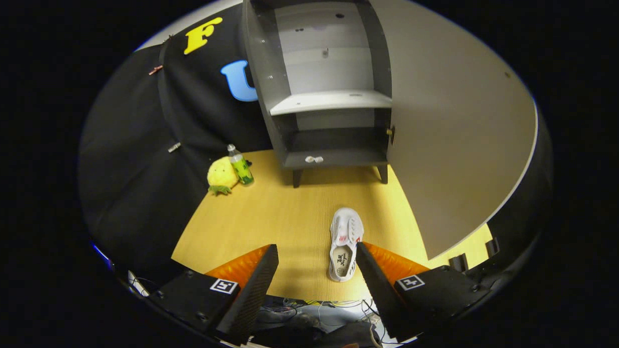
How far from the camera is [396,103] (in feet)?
1.040

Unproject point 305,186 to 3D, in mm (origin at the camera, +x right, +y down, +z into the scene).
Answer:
(-16, 55, 637)

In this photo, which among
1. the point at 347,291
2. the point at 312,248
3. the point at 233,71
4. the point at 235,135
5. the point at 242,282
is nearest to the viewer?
the point at 242,282

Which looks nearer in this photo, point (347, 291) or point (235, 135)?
point (347, 291)

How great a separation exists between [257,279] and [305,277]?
0.349 m

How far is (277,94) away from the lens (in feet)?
1.494

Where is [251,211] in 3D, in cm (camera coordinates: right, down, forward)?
(-21.5, 15.7, 57.1)

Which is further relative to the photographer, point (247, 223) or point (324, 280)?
point (247, 223)

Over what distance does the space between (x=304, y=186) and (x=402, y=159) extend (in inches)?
15.26

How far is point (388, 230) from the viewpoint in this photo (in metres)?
0.421

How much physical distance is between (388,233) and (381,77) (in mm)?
570

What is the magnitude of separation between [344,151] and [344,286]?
1.600 ft

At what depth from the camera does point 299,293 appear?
0.302 m

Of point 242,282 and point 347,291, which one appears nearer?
point 242,282

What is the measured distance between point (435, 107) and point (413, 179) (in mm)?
185

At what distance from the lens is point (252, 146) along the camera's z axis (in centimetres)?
90.9

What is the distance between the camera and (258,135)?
86.4 centimetres

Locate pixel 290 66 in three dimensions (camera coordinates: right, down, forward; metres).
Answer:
(-0.080, -0.486, 0.508)

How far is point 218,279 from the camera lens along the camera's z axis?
65mm

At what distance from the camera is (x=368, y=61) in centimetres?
45.3

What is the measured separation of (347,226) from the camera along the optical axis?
38.1 centimetres

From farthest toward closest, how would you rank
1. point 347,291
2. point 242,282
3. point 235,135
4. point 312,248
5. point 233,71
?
point 235,135, point 233,71, point 312,248, point 347,291, point 242,282

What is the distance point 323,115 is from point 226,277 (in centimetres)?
74.6
